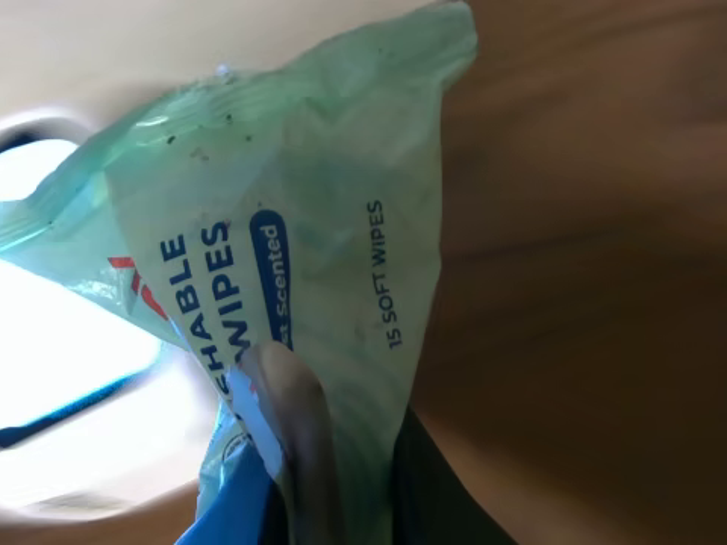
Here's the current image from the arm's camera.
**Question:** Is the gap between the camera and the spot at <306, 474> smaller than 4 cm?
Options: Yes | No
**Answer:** No

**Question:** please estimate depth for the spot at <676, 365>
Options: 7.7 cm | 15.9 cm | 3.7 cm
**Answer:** 15.9 cm

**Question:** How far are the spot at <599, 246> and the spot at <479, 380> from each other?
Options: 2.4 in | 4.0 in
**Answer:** 2.4 in

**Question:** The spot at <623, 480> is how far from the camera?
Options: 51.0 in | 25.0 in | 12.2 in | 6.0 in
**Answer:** 6.0 in

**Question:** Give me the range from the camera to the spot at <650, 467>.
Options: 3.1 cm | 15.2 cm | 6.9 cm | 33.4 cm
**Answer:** 15.2 cm

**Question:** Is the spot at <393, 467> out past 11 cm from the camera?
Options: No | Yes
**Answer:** No

